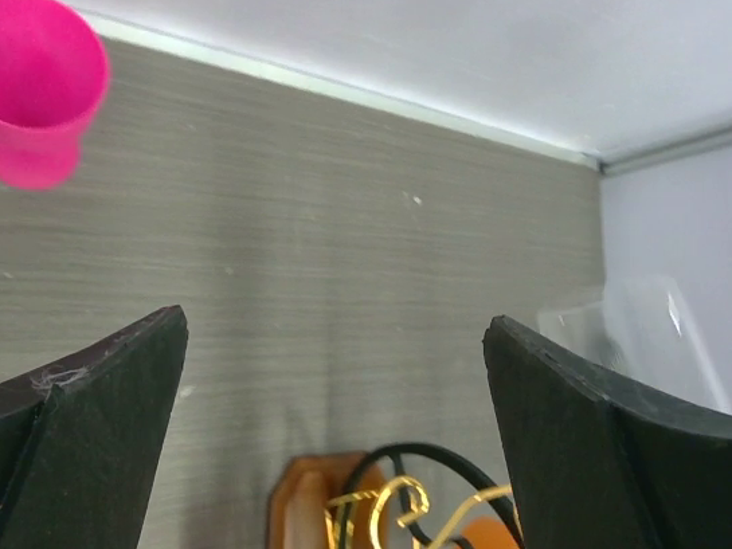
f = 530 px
viewer distance to pixel (685, 129)	79.8 cm
viewer distance to pixel (301, 247)	56.3 cm
viewer distance to pixel (404, 152)	65.7 cm
viewer distance to pixel (474, 453)	67.4 cm
viewer distance to pixel (96, 3)	45.6 cm
viewer distance to pixel (351, 61)	57.9 cm
